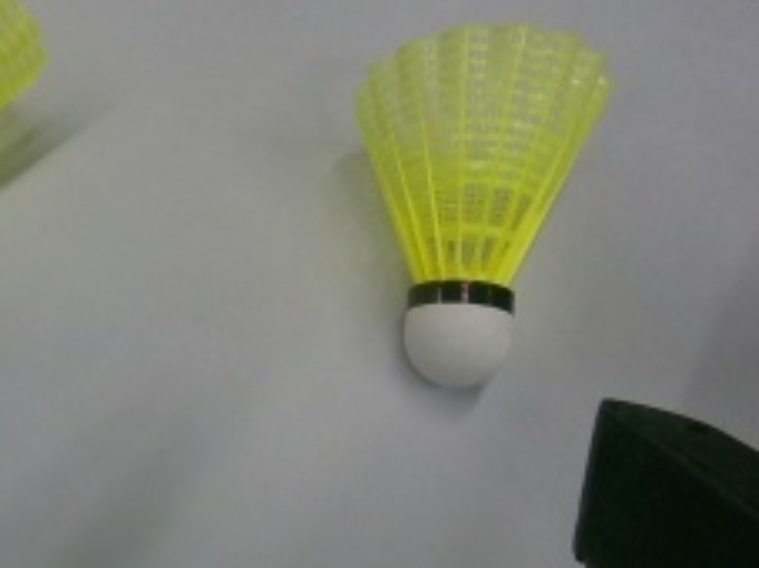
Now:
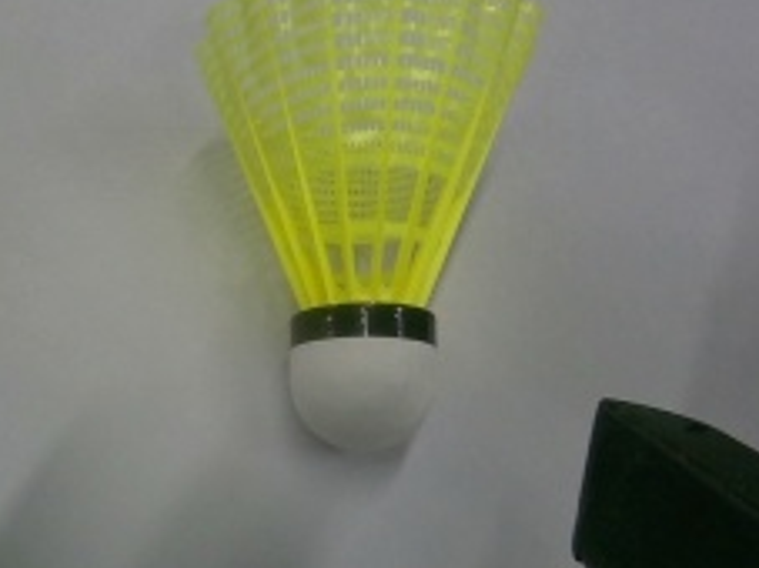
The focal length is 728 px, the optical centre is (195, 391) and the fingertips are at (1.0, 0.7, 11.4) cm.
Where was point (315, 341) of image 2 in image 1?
[426, 305]
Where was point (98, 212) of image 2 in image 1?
[265, 199]
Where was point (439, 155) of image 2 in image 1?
[529, 181]
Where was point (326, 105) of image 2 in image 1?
[454, 141]
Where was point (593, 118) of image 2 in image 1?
[646, 158]
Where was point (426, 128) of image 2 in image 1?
[522, 162]
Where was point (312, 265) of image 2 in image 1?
[430, 251]
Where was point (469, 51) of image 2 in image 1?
[558, 111]
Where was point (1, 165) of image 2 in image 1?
[196, 159]
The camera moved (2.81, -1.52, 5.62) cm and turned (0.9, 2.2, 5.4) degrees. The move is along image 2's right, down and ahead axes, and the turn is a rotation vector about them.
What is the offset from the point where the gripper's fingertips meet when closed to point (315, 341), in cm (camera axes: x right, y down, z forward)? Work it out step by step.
In image 1: (426, 305)
Lens distortion: small
Corrected for the turn = (426, 305) rotated by (-0.9, -2.2, -5.4) degrees = (387, 298)
Parallax in x = 387 - 315 = 72 px
Pixels from centre = 387 - 195 = 192 px
Depth = (focal length * move right - pixels from centre * move ahead) / parallax = (728 * 2.81 - 192 * 5.62) / 72 = (2045.68 - 1079.04) / 72 = 966.64 / 72 = 13.4 cm
Right of the camera = (x - centre x) * depth / focal length = (315 - 195) * 13.4 / 728 = 2.2 cm
Down from the camera = (y - centre y) * depth / focal length = (341 - 391) * 13.4 / 728 = -0.9 cm
From the fingertips = (right, down, depth) - fingertips = (2.2, -0.9, 13.4) - (1.0, 0.7, 11.4) = (1.2, -1.6, 2.0) cm
Between the fingers? no
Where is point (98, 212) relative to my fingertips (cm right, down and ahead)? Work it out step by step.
In image 1: (265, 199)
Lens distortion: small
Corrected for the turn = (265, 199) rotated by (-0.9, -2.2, -5.4) degrees = (219, 207)
Parallax in x = 219 - 98 = 121 px
Pixels from centre = 219 - 195 = 24 px
Depth = (focal length * move right - pixels from centre * move ahead) / parallax = (728 * 2.81 - 24 * 5.62) / 121 = (2045.68 - 134.88) / 121 = 1910.8 / 121 = 15.8 cm
Right of the camera = (x - centre x) * depth / focal length = (98 - 195) * 15.8 / 728 = -2.1 cm
Down from the camera = (y - centre y) * depth / focal length = (212 - 391) * 15.8 / 728 = -3.9 cm
From the fingertips = (right, down, depth) - fingertips = (-2.1, -3.9, 15.8) - (1.0, 0.7, 11.4) = (-3.1, -4.6, 4.4) cm
Between the fingers? no
